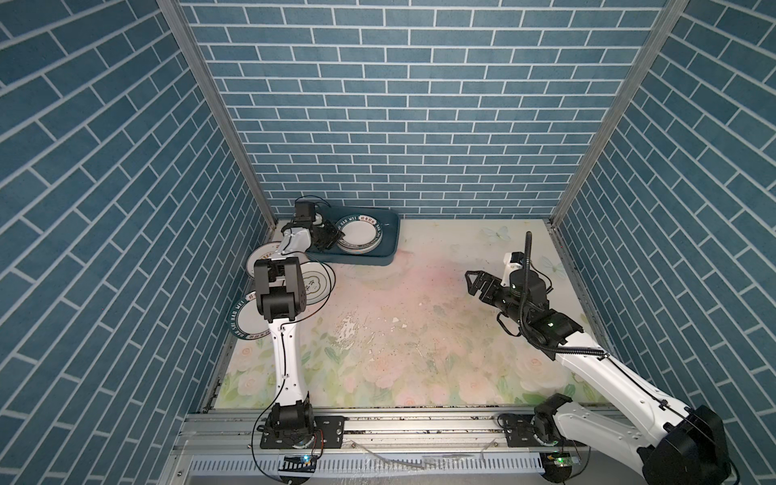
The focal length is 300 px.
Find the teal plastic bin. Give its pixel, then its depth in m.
(388, 217), 1.203 m
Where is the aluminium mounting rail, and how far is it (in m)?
(383, 445), 0.743 m
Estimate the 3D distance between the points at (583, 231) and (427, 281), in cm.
61.2
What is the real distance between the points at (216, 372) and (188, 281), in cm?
30.8
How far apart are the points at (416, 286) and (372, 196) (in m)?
0.409
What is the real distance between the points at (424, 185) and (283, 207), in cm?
59.7
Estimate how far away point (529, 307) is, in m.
0.592
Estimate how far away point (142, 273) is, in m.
0.647
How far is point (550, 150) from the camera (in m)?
1.040
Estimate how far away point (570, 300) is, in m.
1.022
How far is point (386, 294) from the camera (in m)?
1.027
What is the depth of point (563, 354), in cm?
54.3
